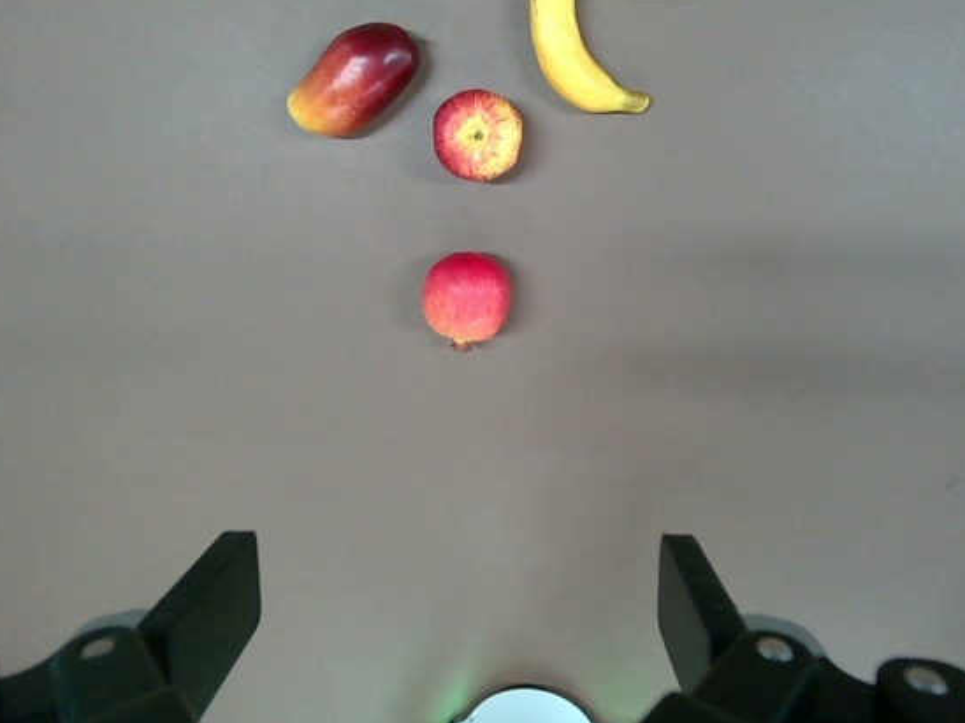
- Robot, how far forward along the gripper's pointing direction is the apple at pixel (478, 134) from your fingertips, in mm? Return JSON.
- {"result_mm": 395}
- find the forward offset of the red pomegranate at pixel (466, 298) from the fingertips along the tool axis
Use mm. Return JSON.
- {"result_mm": 409}
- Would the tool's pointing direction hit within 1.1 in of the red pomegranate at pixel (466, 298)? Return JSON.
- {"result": false}
